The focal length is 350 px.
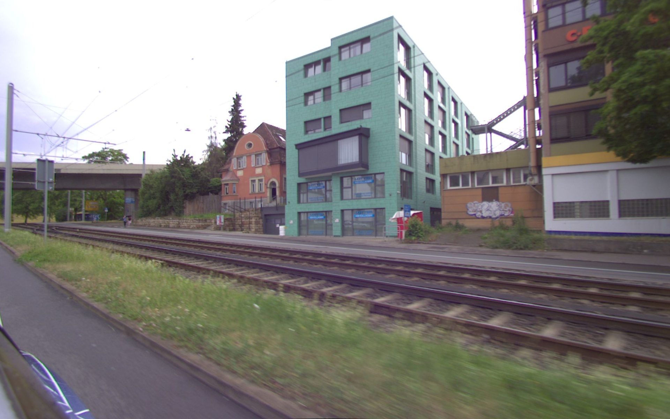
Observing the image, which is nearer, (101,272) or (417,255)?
(101,272)

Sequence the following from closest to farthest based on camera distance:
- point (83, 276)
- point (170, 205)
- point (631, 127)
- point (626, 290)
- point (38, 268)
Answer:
point (626, 290) → point (83, 276) → point (38, 268) → point (631, 127) → point (170, 205)

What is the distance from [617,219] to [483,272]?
1616 cm

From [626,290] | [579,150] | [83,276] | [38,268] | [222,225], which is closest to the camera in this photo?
[626,290]

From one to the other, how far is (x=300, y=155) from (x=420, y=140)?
11.8 meters

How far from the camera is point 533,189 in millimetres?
24521

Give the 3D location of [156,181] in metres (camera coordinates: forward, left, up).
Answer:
(50.51, 25.16, 3.74)

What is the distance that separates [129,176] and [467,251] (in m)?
63.3

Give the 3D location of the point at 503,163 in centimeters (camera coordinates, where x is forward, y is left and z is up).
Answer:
(2639, -1318, 332)

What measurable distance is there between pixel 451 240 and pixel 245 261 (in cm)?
1424

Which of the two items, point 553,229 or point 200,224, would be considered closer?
point 553,229

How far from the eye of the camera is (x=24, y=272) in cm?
951

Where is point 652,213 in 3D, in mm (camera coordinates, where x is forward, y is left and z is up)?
(18850, -17464, -251)

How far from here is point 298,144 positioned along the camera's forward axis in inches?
1415

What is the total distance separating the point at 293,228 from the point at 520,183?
68.9 feet

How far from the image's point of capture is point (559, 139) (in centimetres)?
2108

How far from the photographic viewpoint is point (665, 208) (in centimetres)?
1859

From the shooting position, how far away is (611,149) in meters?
16.3

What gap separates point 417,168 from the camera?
32767 mm

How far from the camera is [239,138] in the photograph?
2266 inches

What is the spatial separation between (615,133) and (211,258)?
61.1 ft

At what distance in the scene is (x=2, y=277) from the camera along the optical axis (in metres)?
8.71

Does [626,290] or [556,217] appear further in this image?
[556,217]
